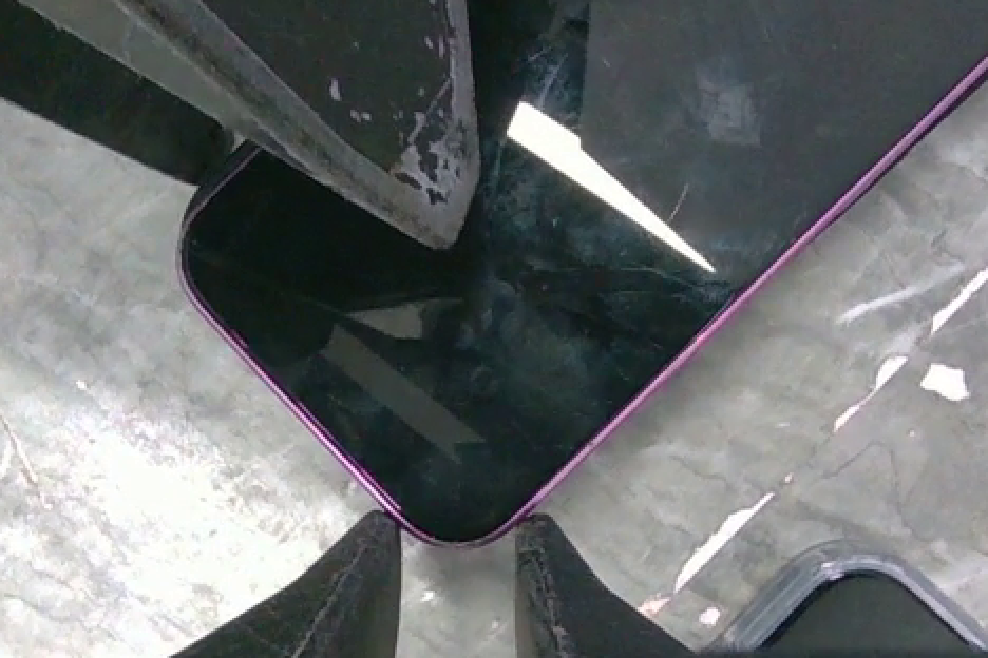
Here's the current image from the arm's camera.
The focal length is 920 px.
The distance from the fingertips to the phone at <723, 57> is 0.088 m.
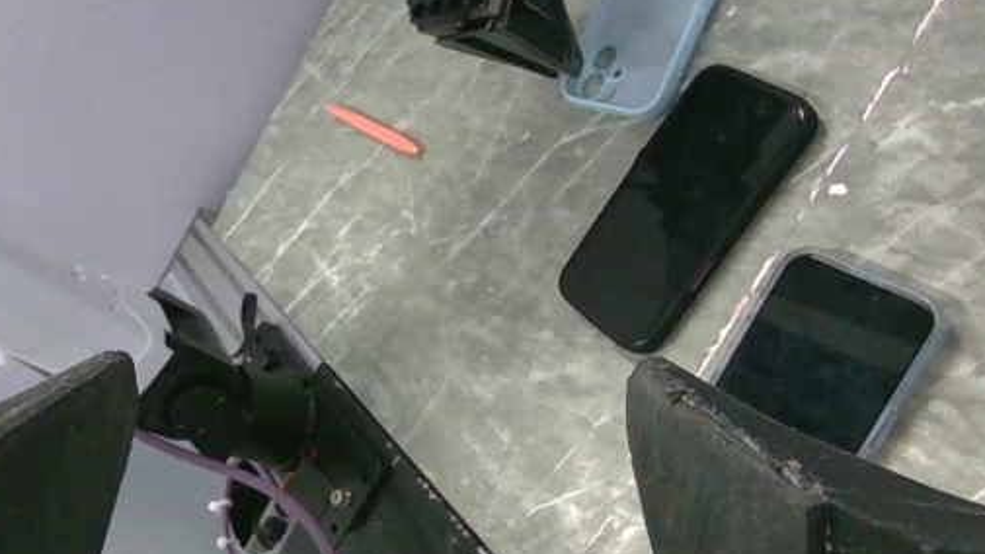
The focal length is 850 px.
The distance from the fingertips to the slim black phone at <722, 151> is 0.333 m.
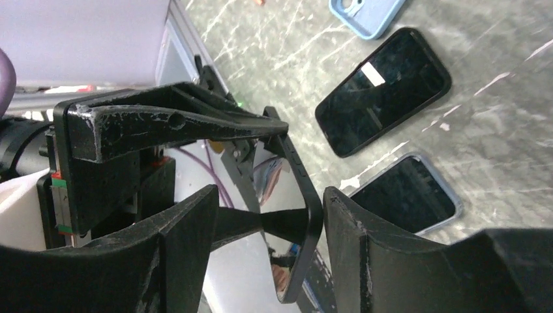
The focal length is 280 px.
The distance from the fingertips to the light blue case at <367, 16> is 0.239 m.
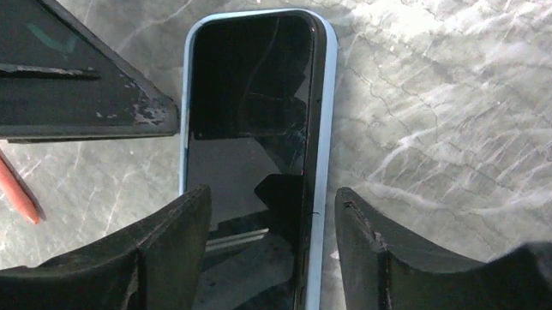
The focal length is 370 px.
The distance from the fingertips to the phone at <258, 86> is 0.045 m.
